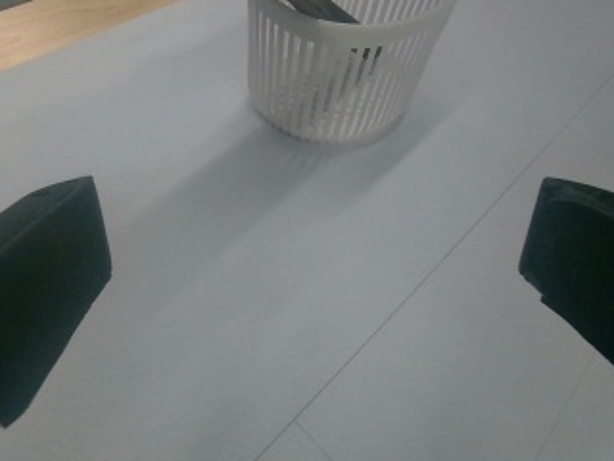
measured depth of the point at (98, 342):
19.7 centimeters.
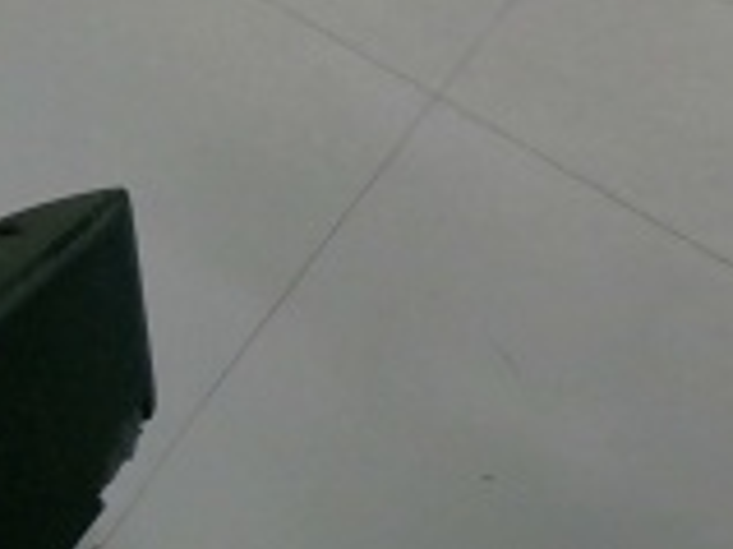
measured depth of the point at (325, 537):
18.5 centimeters.
